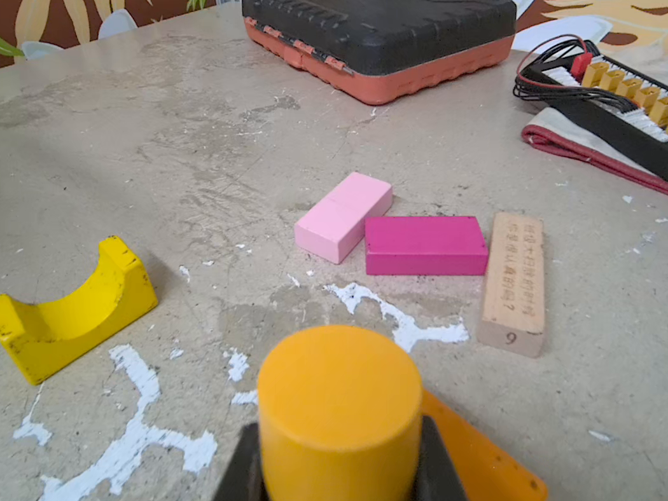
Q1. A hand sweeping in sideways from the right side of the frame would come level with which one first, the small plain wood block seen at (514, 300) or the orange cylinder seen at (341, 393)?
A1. the small plain wood block

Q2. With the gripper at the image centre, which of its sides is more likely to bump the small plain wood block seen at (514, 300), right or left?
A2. right

